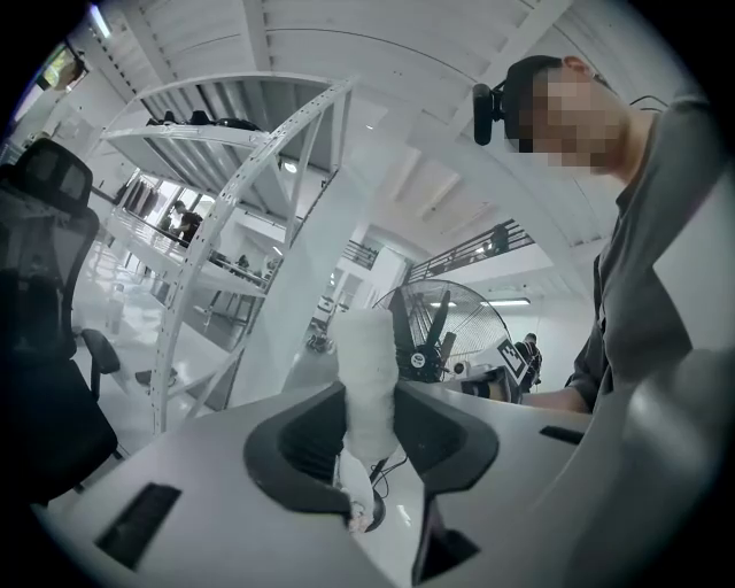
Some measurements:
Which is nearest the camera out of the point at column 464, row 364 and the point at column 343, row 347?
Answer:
The point at column 343, row 347
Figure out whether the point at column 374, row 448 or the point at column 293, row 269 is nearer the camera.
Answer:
The point at column 374, row 448
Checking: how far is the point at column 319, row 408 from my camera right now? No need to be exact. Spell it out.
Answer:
Eight centimetres
